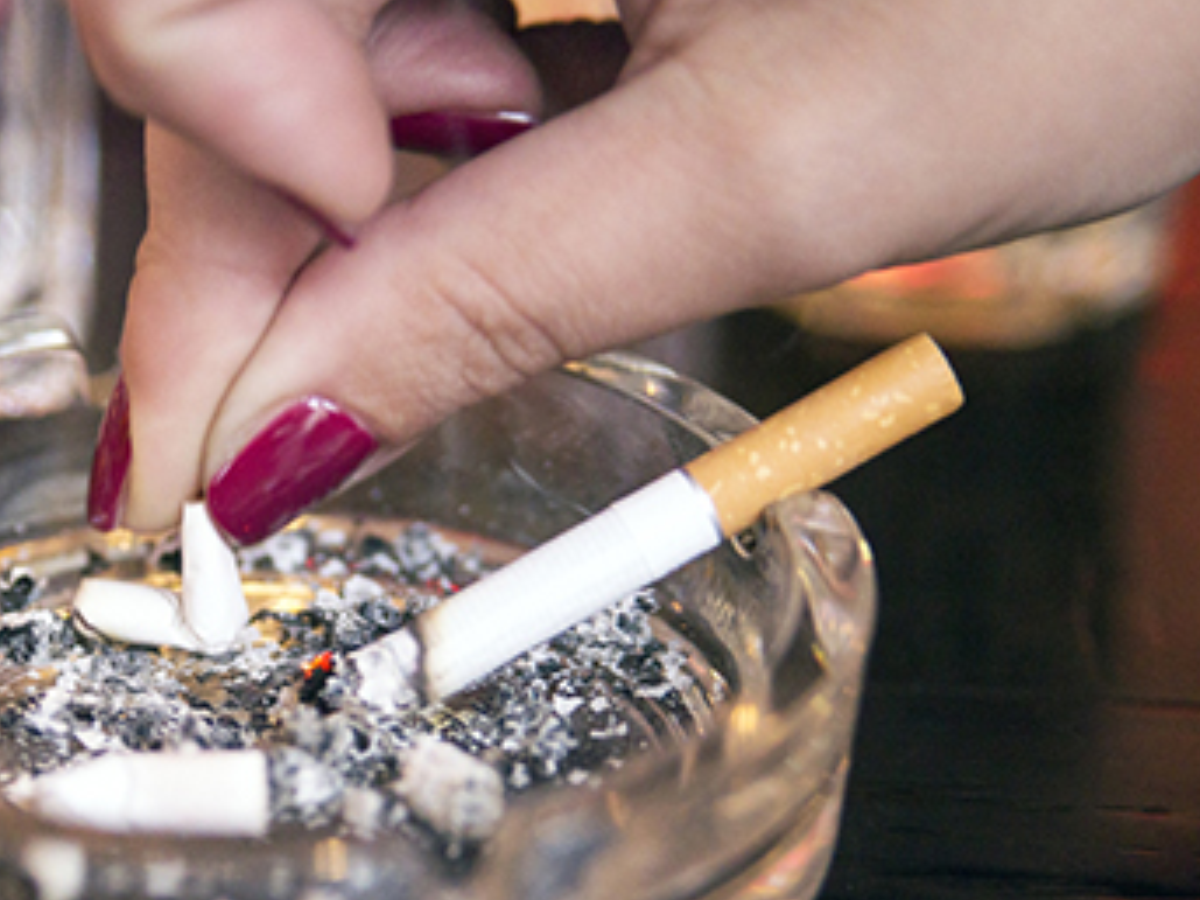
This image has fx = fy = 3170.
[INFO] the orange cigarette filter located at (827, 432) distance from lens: 28.6 centimeters.
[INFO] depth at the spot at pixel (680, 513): 28.6 centimeters.
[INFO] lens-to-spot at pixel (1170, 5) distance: 26.1 centimeters.
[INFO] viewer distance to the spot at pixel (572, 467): 31.9 centimeters.
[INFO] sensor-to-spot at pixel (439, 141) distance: 30.6 centimeters.
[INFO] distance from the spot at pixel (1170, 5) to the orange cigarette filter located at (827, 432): 4.8 centimeters.
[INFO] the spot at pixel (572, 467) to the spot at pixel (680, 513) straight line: 3.4 centimeters.
